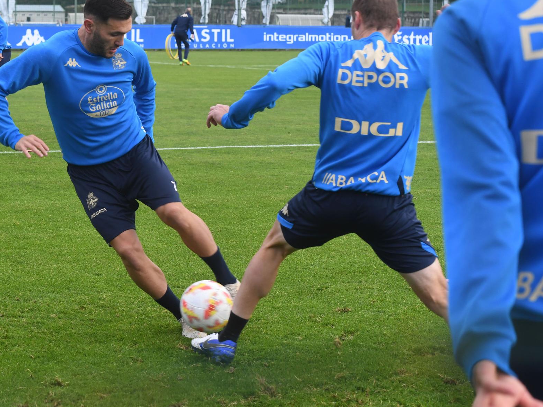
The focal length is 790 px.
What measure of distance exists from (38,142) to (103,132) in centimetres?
38

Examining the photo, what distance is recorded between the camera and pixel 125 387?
3.82m

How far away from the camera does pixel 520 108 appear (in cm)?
137

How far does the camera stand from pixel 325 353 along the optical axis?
426 centimetres

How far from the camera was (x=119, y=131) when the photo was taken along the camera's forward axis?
466cm

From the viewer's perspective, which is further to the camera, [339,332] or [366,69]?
[339,332]

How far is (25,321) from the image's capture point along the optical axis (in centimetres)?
473

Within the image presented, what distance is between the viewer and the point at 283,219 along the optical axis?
375cm

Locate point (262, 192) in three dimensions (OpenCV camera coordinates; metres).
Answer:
(-0.09, -0.12, 8.40)

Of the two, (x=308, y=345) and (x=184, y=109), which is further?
(x=184, y=109)

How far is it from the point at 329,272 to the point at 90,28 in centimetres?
243

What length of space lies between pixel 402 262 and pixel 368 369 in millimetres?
683

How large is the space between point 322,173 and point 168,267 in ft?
8.18

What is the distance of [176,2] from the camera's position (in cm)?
4119

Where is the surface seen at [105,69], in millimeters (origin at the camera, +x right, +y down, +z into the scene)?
(-989, -799, 4672)

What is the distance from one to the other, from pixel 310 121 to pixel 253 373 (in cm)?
1035

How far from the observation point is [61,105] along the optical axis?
4605 millimetres

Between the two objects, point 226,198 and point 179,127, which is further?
point 179,127

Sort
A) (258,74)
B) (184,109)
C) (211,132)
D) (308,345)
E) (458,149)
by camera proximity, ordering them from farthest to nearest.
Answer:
1. (258,74)
2. (184,109)
3. (211,132)
4. (308,345)
5. (458,149)

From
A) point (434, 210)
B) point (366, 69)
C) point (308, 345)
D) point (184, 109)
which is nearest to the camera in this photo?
point (366, 69)

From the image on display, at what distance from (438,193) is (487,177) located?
7.17 meters

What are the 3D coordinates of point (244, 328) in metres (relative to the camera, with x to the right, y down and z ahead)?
(-0.16, 0.73, 4.59)

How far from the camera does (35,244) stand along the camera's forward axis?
6.41 metres
